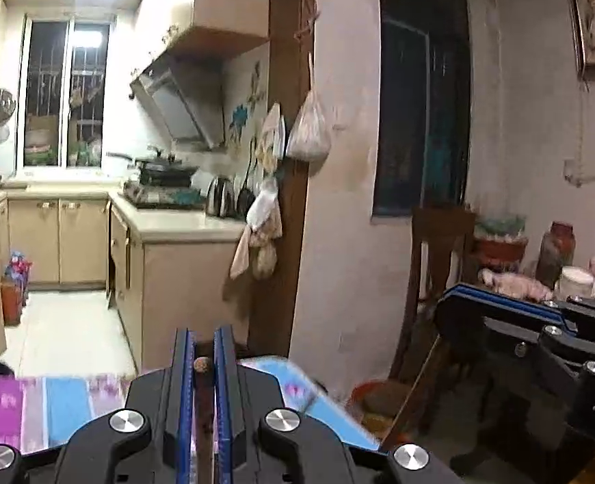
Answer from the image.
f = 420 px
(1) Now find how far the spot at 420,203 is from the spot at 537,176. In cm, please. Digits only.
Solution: 72
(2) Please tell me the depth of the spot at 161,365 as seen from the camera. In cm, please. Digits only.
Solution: 181
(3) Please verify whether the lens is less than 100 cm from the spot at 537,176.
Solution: no
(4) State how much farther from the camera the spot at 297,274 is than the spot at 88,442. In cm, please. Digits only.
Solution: 161
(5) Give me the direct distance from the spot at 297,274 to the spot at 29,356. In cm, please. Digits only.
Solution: 150
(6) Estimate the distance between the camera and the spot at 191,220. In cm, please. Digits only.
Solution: 193
